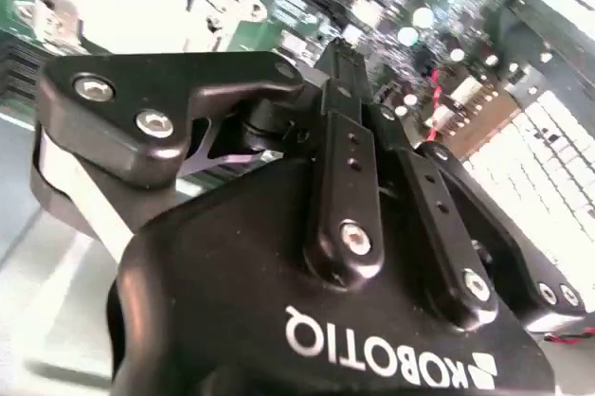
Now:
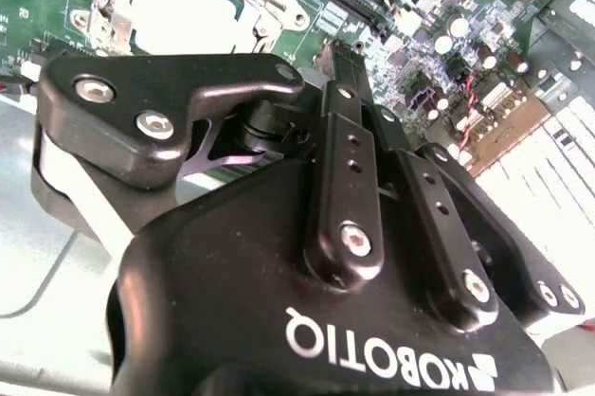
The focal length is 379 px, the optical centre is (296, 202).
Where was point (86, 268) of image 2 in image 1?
hidden
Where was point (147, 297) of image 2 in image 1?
on the gripper
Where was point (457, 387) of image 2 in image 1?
on the gripper
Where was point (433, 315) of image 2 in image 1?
on the gripper
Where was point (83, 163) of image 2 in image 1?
on the gripper
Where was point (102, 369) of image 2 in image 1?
out of view
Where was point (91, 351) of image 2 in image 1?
hidden
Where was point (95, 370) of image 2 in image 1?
out of view
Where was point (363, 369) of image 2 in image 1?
on the gripper
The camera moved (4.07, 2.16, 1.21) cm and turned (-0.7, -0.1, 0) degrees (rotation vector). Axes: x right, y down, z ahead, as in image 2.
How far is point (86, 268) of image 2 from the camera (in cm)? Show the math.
Match in image 1: hidden, so can't triangulate
Depth by eye ≈ 17.9 cm
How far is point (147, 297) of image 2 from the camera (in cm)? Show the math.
Match in image 1: it moves with the camera, so can't triangulate
Depth by eye ≈ 5.2 cm
